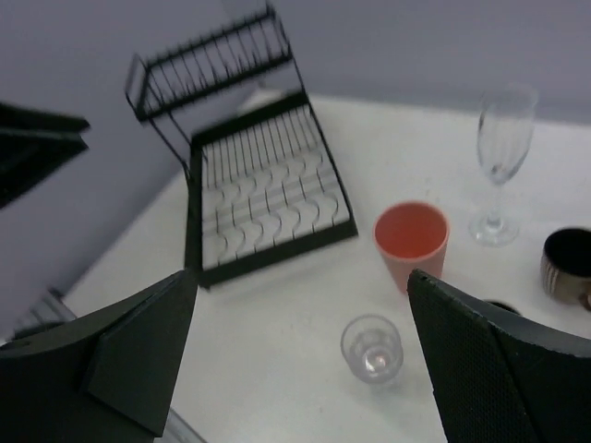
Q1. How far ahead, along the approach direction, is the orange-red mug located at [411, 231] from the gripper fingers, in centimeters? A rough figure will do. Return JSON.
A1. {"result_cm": 22}

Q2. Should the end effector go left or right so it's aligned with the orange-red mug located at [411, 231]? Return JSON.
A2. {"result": "right"}

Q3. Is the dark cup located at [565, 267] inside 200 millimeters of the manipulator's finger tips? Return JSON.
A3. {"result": false}

